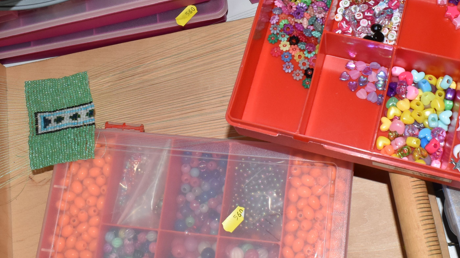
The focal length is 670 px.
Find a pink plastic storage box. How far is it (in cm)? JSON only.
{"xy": [198, 251], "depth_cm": 54.0}
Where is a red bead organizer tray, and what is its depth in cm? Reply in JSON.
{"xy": [436, 53], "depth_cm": 54.7}
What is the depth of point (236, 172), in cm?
55.2
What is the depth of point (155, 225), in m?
0.544
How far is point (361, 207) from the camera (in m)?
0.553
